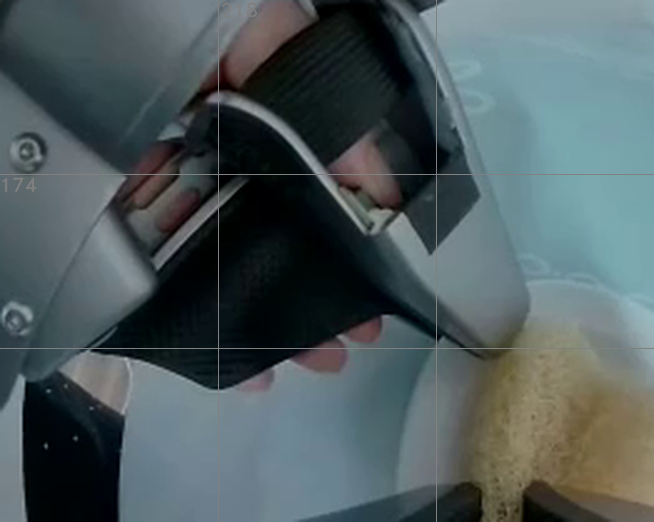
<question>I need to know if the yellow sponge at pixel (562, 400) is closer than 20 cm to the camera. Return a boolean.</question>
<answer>true</answer>
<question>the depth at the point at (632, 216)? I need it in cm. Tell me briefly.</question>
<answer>About 14.7 cm from the camera.</answer>
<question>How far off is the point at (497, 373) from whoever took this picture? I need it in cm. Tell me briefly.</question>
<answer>Roughly 10.6 cm from the viewpoint.</answer>
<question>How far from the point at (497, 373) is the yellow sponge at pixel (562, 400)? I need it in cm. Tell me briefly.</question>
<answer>2.3 cm or so.</answer>
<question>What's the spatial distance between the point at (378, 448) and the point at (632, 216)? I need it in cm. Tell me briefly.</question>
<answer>Straight line: 16.6 cm.</answer>
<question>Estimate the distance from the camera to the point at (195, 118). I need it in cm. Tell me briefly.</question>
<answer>9.1 cm or so.</answer>
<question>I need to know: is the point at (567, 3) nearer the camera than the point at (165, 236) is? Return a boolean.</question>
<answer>false</answer>
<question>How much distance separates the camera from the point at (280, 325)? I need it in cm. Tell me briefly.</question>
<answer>Approximately 13.0 cm.</answer>
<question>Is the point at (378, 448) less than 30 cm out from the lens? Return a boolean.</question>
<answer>true</answer>
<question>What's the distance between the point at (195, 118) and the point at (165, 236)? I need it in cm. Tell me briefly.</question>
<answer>Looks like 5.5 cm.</answer>
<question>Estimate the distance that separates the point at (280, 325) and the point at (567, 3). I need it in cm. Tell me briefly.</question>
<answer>I'd say 62.0 cm.</answer>
